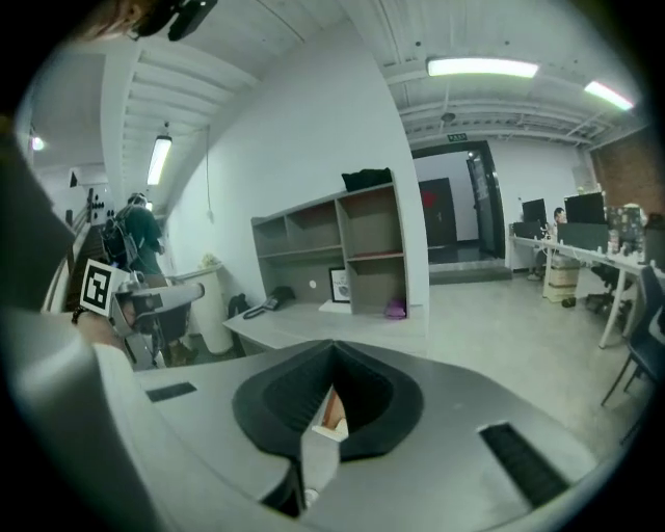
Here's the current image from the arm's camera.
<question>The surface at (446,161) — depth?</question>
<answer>About 2713mm.</answer>
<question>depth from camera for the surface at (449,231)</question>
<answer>About 3056mm.</answer>
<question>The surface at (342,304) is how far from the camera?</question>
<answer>About 852mm.</answer>
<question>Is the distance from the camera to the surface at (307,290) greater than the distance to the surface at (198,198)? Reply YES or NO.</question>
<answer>NO.</answer>
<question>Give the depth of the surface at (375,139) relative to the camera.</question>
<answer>About 633mm.</answer>
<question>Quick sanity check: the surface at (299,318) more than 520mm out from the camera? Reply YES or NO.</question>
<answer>YES.</answer>
